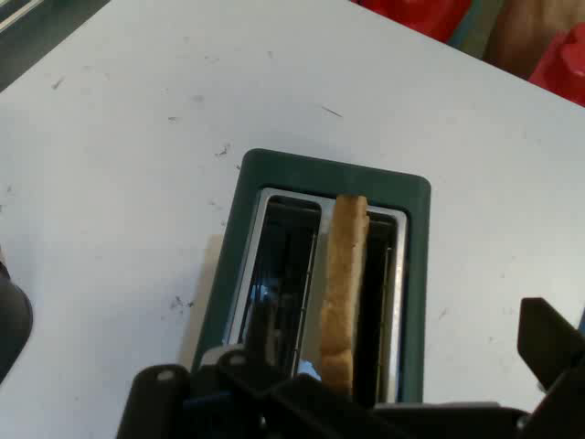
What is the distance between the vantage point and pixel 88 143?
54.6 centimetres

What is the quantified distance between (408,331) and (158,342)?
23.0 centimetres

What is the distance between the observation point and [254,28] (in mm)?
647

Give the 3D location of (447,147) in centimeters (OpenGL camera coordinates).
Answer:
(16.2, 7.5, -58.2)

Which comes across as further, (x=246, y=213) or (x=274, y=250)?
(x=274, y=250)

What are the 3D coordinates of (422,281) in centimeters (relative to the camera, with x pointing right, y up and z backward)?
(7.7, -3.7, -32.7)

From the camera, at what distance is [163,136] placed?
55.8cm

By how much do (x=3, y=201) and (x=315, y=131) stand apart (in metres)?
0.305

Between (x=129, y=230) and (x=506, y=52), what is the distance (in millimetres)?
854

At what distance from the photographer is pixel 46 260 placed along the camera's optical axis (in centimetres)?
48.1

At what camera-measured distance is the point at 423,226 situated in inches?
13.51

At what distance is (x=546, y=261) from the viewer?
0.523 metres

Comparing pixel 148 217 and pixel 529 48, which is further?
pixel 529 48

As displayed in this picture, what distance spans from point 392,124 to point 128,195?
0.281m

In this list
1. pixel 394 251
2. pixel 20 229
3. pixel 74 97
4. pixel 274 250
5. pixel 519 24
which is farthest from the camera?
pixel 519 24

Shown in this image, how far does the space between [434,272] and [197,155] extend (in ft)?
0.835

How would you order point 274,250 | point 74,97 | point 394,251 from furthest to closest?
point 74,97, point 274,250, point 394,251

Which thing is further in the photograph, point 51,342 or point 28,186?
point 28,186

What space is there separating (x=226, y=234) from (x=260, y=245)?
0.022 meters

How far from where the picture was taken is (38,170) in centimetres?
52.6

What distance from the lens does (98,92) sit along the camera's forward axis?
58.0 cm

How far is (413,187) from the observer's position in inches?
13.90

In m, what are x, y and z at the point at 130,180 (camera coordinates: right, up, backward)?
(-0.155, 0.036, -0.529)
